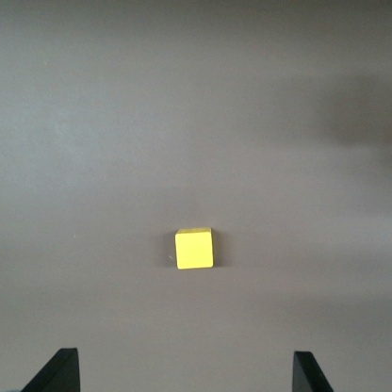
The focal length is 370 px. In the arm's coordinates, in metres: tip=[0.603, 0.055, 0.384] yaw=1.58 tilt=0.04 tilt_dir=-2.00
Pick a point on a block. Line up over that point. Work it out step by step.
Block: at (193, 248)
Spot straight below the gripper: (212, 246)
Error right in the image ≈ -0.026 m
Error up in the image ≈ -0.001 m
Image right, in the arm's axes = (cos(yaw), sin(yaw)) = (cos(1.58), sin(1.58)) = (-0.009, 1.000)
Image up, in the arm's axes = (-sin(yaw), cos(yaw)) = (-1.000, -0.009)
Move = error right × image right + error up × image up = -0.026 × (-0.009, 1.000) + (-0.001) × (-1.000, -0.009) = (0.001, -0.026) m
New position = tip + move = (0.603, 0.055) + (0.001, -0.026) = (0.604, 0.029) m
Length of the move = √(0.001² + (-0.026)²) = 0.026 m
Lined up before the move (within 0.02 m)? 0.026 ≥ 0.02, so no
